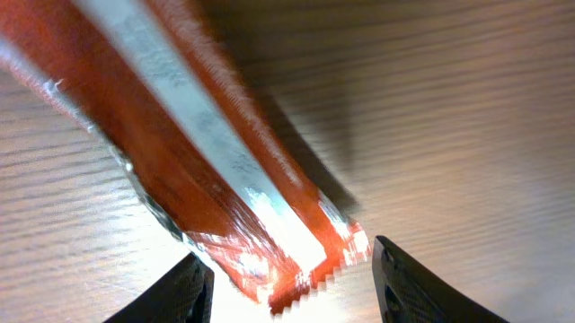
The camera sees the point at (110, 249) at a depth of 4.1 inches.
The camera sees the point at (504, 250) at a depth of 6.0 inches.
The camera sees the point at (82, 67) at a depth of 2.8 inches.
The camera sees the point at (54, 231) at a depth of 3.8 inches.
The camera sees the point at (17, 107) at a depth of 3.1 inches.
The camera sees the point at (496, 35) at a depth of 3.9 inches.
